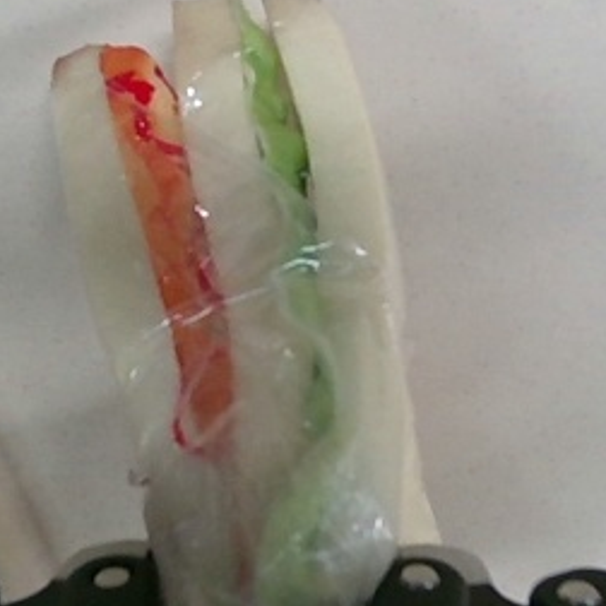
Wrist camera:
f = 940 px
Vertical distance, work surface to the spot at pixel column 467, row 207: 0 cm
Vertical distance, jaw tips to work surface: 6 cm
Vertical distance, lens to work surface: 20 cm
